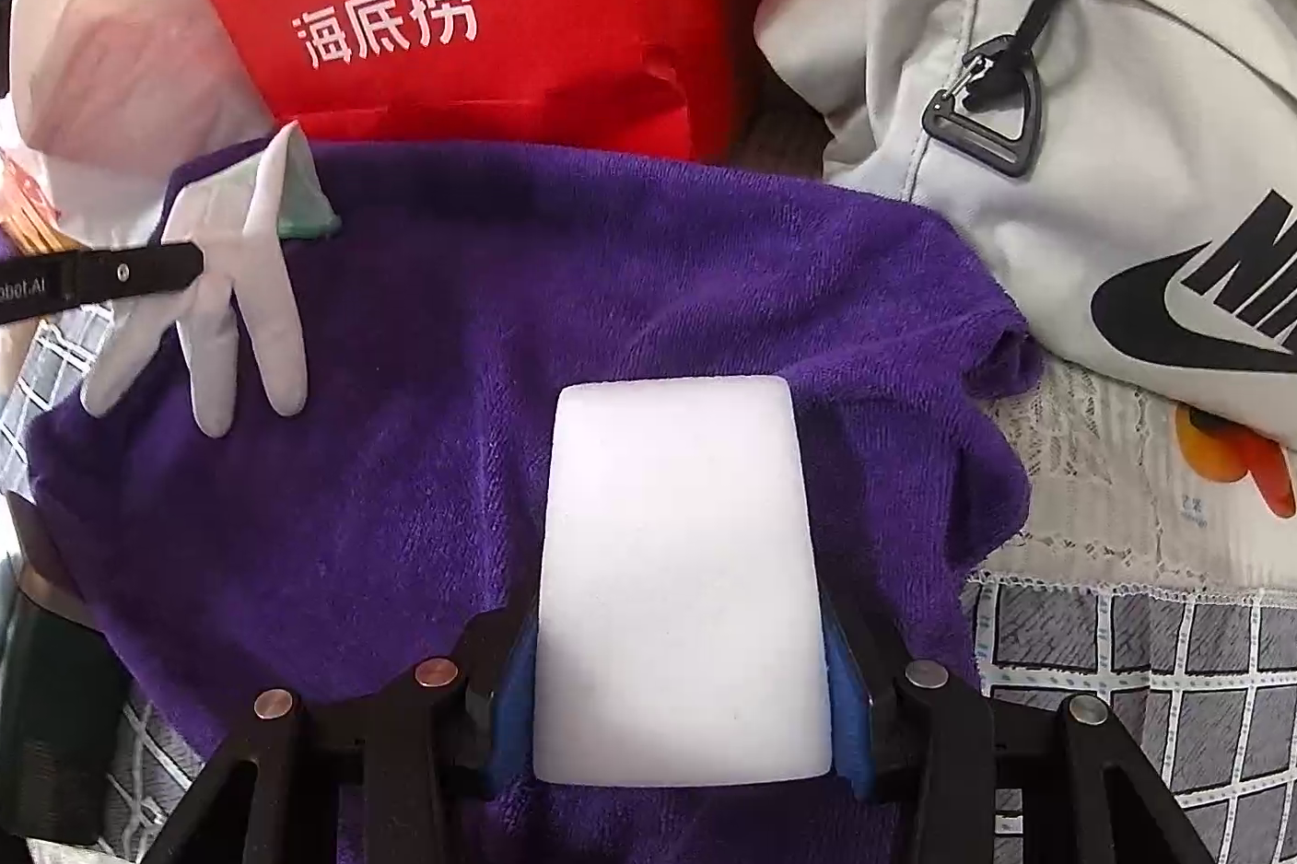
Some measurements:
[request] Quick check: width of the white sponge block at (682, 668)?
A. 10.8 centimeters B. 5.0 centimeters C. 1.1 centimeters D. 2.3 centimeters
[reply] B
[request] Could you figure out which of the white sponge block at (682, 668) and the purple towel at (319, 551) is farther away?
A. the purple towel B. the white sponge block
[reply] A
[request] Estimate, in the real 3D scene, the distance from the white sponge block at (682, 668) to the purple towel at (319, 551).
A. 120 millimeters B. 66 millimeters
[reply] A
